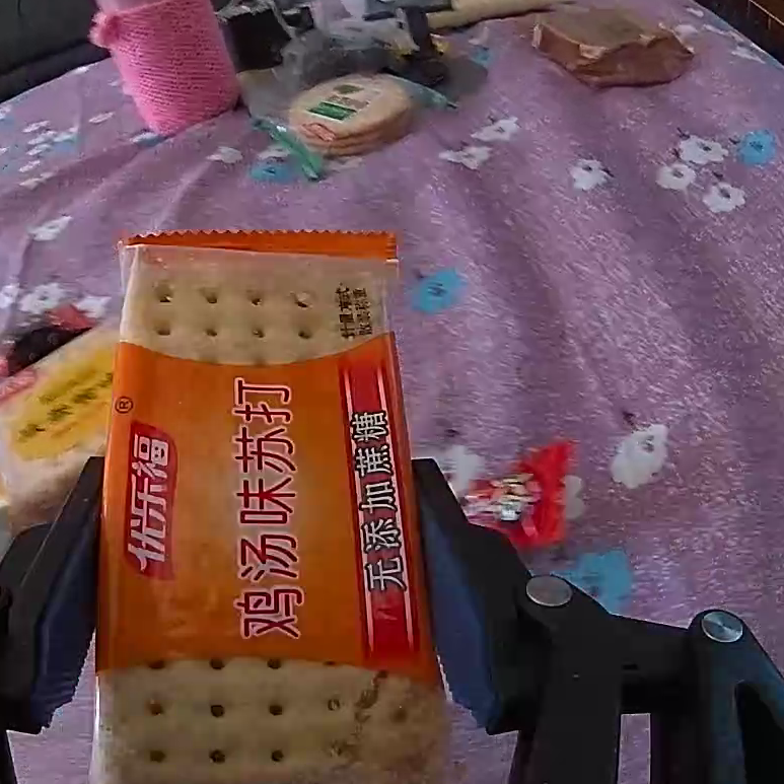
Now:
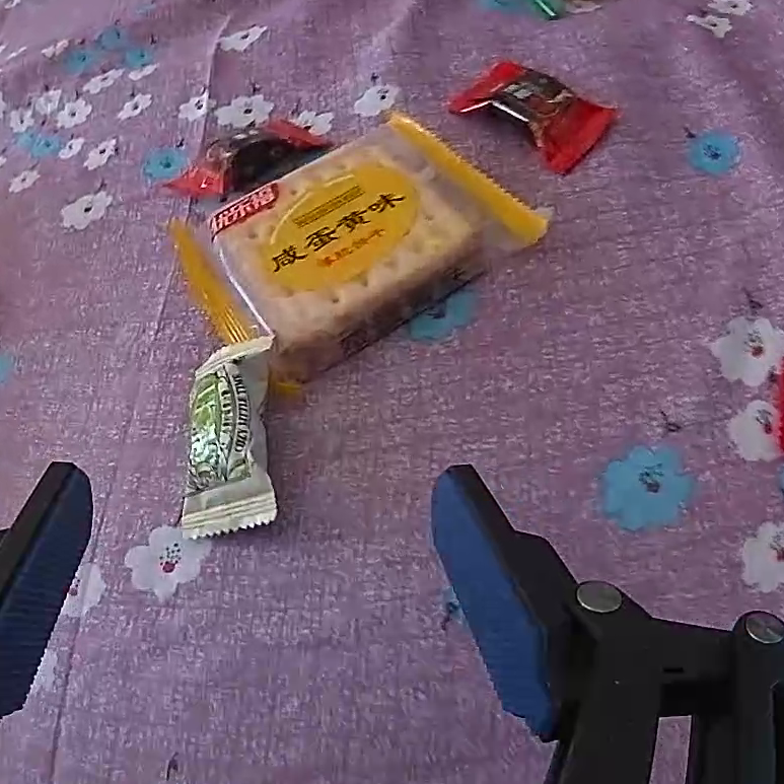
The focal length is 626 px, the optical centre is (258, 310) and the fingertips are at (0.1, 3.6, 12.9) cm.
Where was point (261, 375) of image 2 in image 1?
[5, 526]
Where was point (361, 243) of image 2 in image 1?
[86, 416]
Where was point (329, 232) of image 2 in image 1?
[65, 408]
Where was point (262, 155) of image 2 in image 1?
[42, 340]
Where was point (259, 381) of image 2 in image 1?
[4, 531]
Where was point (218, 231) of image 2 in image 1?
out of view
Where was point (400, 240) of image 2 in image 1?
[110, 414]
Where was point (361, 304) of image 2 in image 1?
[77, 468]
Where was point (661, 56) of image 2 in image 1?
[407, 200]
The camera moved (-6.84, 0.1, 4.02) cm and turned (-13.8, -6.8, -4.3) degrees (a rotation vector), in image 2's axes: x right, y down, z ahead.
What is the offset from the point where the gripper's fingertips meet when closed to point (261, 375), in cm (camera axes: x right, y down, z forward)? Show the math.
In image 1: (5, 526)
Lens distortion: too large to triangulate
Depth by eye ≈ 17.2 cm
Right of the camera = (x − centre x) × depth ÷ focal length = (261 − 258) × 17.2 ÷ 626 = 0.1 cm
Down from the camera = (y − centre y) × depth ÷ focal length = (375 − 310) × 17.2 ÷ 626 = 1.8 cm
From the fingertips = (right, down, depth) − fingertips = (0.1, 1.8, 17.2) − (0.1, 3.6, 12.9) = (0.0, -1.8, 4.3) cm
Between the fingers? no
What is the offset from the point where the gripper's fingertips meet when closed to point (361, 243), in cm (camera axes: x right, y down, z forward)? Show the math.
In image 1: (86, 416)
Lens distortion: small
Corrected for the turn = (86, 416) rotated by (13.8, 6.8, 4.3) degrees = (164, 253)
Parallax in x = 164 − 361 = -197 px
Pixels from centre = 164 − 258 = -94 px
Depth = (focal length × move right − pixels from centre × move ahead) ÷ parallax = (626 × (-6.84) − (-94) × 4.02) ÷ (-197) = (-4281.84 − (-377.88)) ÷ (-197) = -3903.96 ÷ (-197) = 19.8 cm
Right of the camera = (x − centre x) × depth ÷ focal length = (361 − 258) × 19.8 ÷ 626 = 3.3 cm
Down from the camera = (y − centre y) × depth ÷ focal length = (243 − 310) × 19.8 ÷ 626 = -2.1 cm
From the fingertips = (right, down, depth) − fingertips = (3.3, -2.1, 19.8) − (0.1, 3.6, 12.9) = (3.2, -5.7, 6.9) cm
Between the fingers? no
